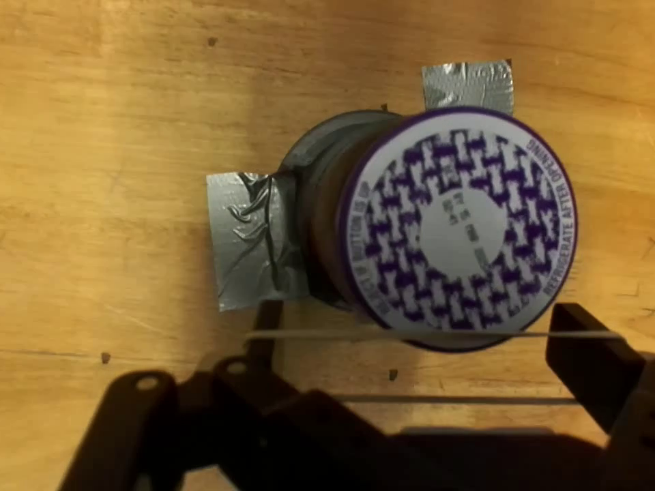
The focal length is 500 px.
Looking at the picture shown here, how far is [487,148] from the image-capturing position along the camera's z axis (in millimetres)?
136

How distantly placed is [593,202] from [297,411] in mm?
244

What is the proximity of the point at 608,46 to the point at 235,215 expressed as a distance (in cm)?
21.6

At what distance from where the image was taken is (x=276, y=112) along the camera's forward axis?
25.4 cm

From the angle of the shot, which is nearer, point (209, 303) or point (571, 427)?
point (209, 303)

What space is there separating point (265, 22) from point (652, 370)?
22.0 centimetres

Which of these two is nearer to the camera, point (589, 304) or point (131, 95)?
point (131, 95)

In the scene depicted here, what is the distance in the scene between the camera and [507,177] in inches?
5.40

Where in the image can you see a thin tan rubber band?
(322,335)

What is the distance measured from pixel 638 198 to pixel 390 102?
0.148 m

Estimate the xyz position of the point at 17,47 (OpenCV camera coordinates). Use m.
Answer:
(-0.148, -0.095, 0.240)

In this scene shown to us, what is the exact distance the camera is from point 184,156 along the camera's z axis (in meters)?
0.253

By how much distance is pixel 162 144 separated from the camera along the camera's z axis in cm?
25.1

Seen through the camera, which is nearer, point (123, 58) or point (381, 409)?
point (123, 58)

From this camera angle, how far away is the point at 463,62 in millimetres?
259

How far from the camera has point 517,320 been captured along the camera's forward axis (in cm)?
13.8

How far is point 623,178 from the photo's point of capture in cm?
27.5

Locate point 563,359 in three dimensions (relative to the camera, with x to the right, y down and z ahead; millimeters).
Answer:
(70, 34, 148)
